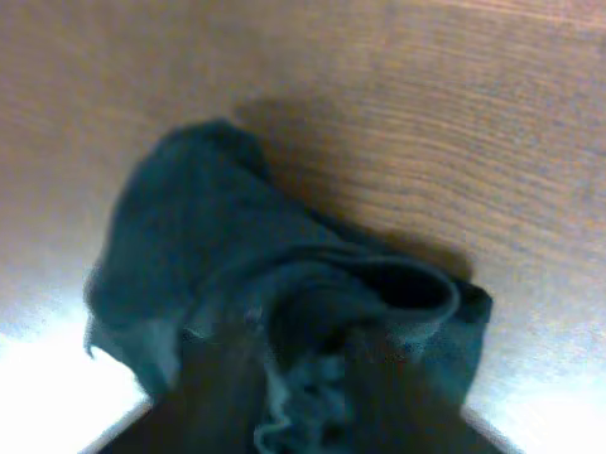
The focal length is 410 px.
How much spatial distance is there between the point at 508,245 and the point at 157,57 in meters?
0.212

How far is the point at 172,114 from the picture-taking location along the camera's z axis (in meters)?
0.230

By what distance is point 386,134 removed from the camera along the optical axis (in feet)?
0.671

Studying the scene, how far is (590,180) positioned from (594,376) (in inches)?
3.58

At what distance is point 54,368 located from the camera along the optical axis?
0.852 feet

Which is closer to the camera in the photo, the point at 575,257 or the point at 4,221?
the point at 575,257

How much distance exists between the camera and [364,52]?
204mm

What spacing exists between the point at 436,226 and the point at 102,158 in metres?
0.193

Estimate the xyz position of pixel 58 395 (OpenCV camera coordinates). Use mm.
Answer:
(-157, 108, 260)

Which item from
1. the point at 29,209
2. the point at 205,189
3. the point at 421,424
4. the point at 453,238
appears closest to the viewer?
the point at 421,424

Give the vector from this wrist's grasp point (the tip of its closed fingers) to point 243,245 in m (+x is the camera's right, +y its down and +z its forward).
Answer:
(-0.023, -0.027, 0.070)

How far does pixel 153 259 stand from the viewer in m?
0.171

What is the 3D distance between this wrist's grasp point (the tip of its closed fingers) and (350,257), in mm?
83

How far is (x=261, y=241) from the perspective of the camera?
0.166 m

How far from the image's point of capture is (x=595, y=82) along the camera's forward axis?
0.182 m

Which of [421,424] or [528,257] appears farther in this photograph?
[528,257]

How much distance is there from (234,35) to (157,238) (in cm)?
12.1

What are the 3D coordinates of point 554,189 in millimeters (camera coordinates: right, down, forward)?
(117, -17, 189)

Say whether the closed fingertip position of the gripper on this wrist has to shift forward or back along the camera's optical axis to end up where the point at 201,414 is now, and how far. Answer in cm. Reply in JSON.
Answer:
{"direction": "back", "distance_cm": 3.5}

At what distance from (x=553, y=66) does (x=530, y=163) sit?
4.5 centimetres

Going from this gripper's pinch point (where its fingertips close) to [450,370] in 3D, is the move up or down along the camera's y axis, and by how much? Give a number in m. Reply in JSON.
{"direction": "down", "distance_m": 0.032}

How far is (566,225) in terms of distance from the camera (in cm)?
18.9

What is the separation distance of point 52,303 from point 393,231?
215mm

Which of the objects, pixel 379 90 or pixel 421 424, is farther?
pixel 379 90

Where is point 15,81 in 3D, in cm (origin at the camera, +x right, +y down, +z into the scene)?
(-18.0, -9.2, 25.3)

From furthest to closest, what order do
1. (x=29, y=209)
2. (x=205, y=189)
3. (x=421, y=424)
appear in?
1. (x=29, y=209)
2. (x=205, y=189)
3. (x=421, y=424)

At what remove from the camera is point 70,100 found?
0.804 feet
